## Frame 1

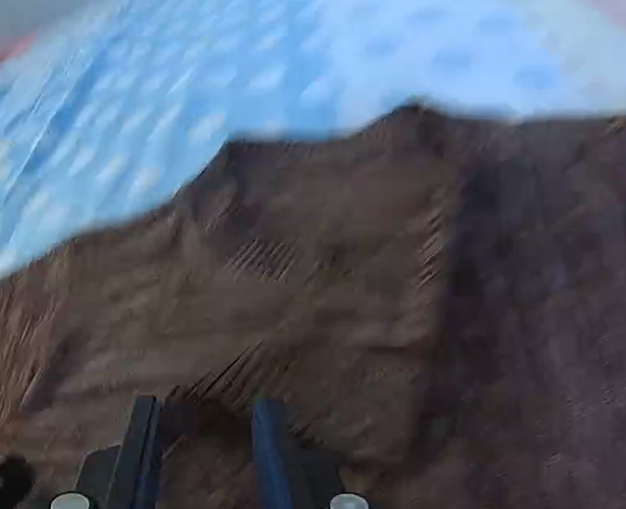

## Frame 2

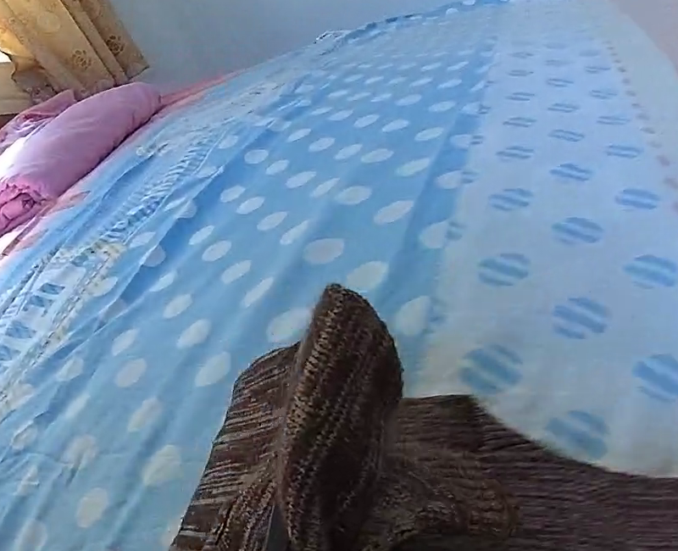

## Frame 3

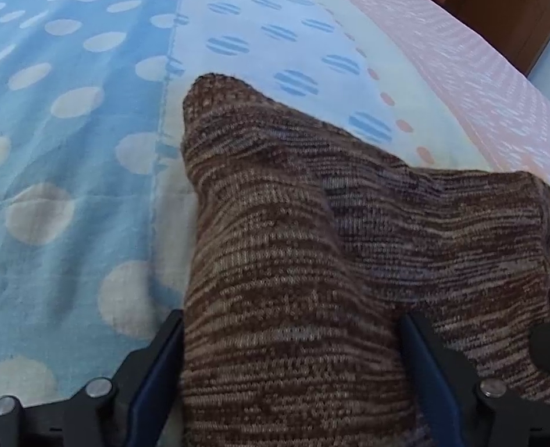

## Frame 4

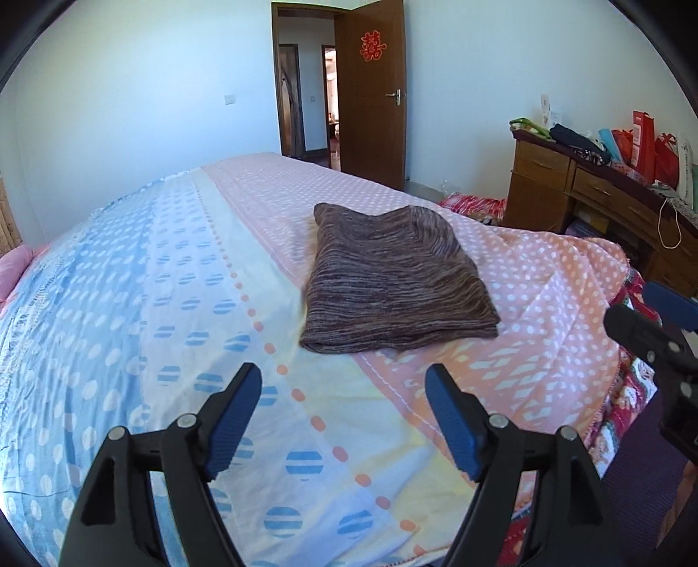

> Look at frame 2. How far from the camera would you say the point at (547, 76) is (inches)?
21.2 inches
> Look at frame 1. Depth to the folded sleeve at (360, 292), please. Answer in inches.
7.0 inches
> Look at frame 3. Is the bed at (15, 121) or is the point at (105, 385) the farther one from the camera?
the bed at (15, 121)
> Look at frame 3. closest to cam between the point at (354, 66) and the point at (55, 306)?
the point at (55, 306)
